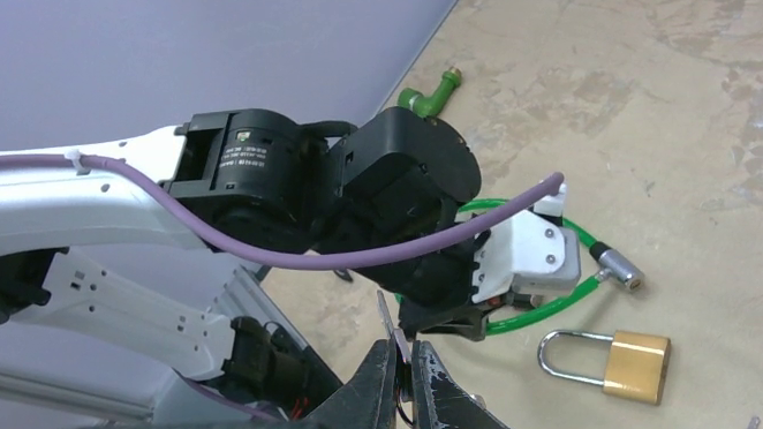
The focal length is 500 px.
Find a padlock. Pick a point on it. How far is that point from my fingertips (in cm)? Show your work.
Where the fingertips would meet: pixel (406, 356), depth ≈ 14.8 cm
Padlock: pixel (635, 373), depth ≈ 41.6 cm
Ahead = object depth - fingertip depth = 41.6 - 14.8 = 26.8 cm
Right of the fingertips ≈ 18.8 cm
Down from the fingertips ≈ 6.2 cm
Distance = sqrt(ahead^2 + right^2 + down^2) = sqrt(26.8^2 + 18.8^2 + 6.2^2) = 33.3 cm
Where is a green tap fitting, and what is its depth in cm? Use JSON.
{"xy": [432, 102], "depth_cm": 72.0}
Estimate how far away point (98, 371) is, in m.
0.783
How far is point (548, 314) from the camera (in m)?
0.487
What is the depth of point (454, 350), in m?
0.551
